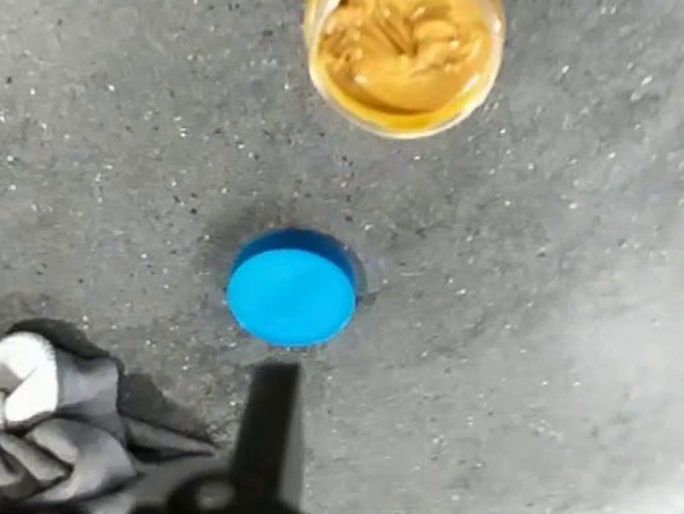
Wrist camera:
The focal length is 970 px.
How far does the camera sit from the pale gray bench? In cm, please. Digits only.
55.3
I'd like to know the width of the lid. In cm, please. Digits only.
7.6
How far back from the lens is the lid? In cm, please. Digits only.
54.7
Tell me the distance from the camera to the jar. In cm, please. Digits only.
35.2
